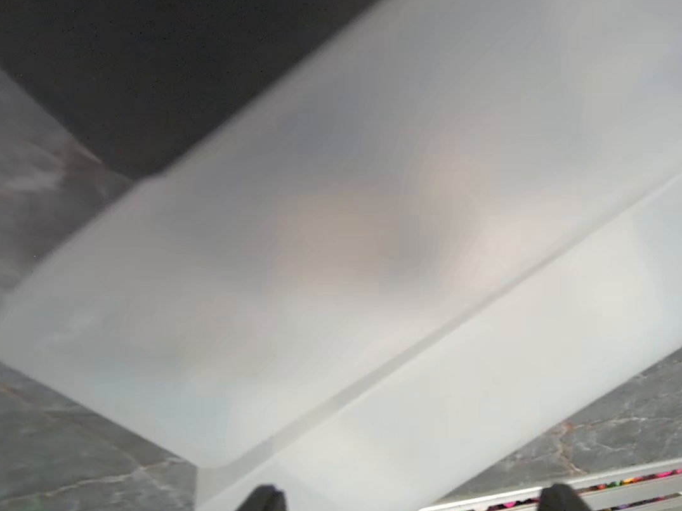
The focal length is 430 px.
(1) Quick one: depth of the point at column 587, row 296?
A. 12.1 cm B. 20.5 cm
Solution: A
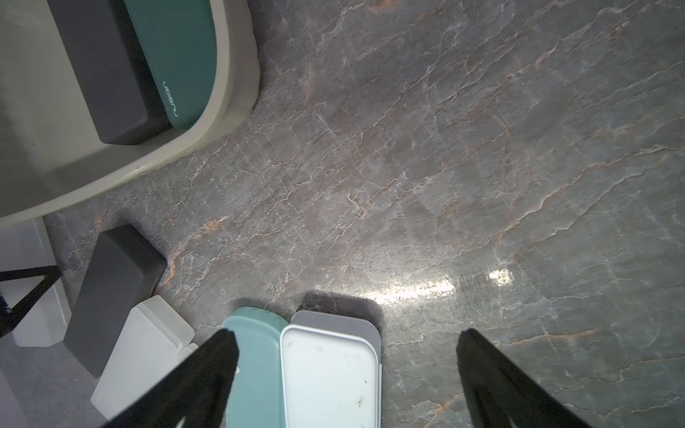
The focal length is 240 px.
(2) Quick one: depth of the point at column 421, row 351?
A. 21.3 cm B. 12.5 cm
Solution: A
